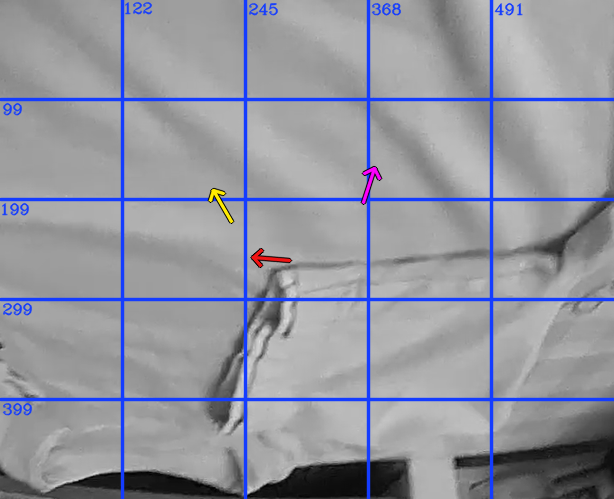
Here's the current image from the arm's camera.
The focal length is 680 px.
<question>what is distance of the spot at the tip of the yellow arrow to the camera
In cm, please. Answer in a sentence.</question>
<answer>It's about 23.9 centimeters away.</answer>
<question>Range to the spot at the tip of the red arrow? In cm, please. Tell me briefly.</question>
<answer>Somewhere near 27.7 centimeters.</answer>
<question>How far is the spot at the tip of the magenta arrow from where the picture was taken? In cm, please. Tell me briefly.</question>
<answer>Somewhere near 23.6 centimeters.</answer>
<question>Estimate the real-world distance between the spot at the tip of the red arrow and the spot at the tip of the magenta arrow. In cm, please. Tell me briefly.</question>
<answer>Roughly 6.9 centimeters.</answer>
